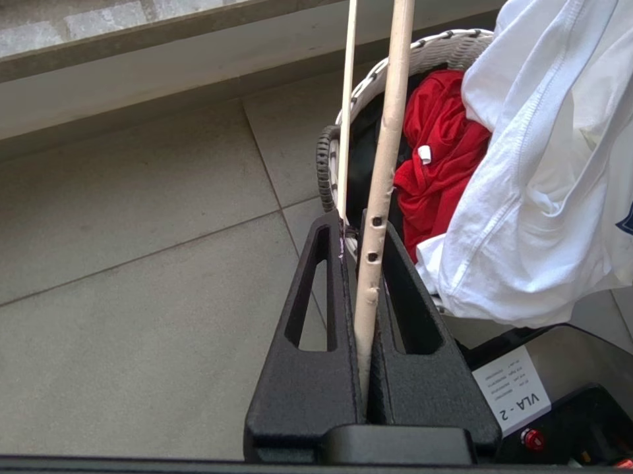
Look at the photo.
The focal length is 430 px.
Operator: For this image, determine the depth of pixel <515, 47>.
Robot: 40.1cm
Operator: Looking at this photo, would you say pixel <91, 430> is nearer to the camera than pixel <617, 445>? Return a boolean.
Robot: False
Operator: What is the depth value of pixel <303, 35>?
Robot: 71.4cm
